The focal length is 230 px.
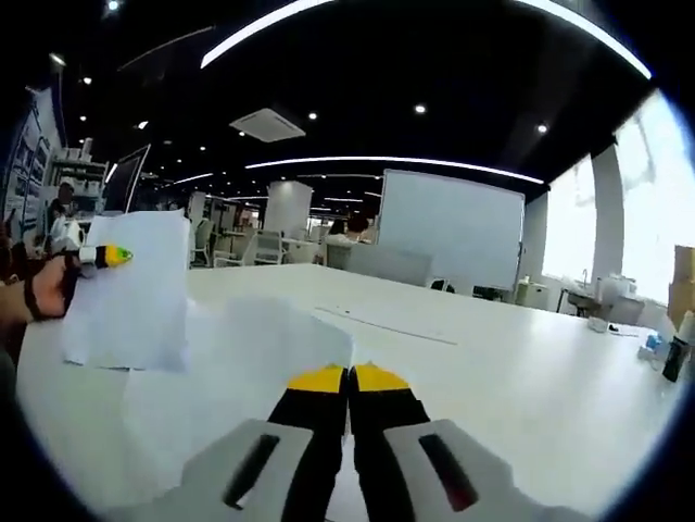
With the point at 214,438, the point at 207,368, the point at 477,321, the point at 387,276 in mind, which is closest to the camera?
the point at 214,438

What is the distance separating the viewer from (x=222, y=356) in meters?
0.23

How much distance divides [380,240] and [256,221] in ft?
14.82

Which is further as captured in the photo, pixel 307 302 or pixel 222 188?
pixel 222 188

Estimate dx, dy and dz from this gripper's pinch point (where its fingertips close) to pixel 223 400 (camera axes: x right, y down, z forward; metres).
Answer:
(-0.126, 0.070, 0.032)

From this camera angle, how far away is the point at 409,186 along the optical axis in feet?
4.09

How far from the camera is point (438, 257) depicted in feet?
4.01

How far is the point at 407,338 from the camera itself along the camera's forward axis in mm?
386

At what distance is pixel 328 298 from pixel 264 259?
3180 mm

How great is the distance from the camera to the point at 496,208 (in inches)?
43.85

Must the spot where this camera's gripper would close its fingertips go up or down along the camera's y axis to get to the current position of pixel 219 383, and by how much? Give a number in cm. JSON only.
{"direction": "down", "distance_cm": 6.6}

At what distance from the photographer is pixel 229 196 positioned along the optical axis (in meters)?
4.89

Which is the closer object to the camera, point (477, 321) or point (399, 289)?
point (477, 321)

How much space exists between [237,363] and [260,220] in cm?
534.3

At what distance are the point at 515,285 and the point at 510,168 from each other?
3.56m

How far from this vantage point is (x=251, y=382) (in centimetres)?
19.7

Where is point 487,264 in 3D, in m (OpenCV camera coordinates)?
(0.801, 0.004, 1.145)

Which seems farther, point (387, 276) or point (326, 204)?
point (326, 204)

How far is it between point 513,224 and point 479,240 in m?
0.26

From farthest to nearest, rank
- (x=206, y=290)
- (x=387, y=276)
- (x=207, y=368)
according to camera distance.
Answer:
(x=387, y=276) > (x=206, y=290) > (x=207, y=368)

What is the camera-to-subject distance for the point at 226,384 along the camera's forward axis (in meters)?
0.18

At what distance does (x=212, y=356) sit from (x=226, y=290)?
303 mm

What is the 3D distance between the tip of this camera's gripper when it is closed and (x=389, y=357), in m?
0.20

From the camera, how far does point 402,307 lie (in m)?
0.60

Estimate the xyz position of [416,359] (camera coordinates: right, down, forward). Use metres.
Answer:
(0.102, 0.142, 0.309)

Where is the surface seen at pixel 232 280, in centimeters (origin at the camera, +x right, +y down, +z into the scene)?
(-33.7, 4.7, 61.2)

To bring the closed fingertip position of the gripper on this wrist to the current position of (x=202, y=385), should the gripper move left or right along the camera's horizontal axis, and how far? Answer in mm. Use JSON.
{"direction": "left", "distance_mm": 155}
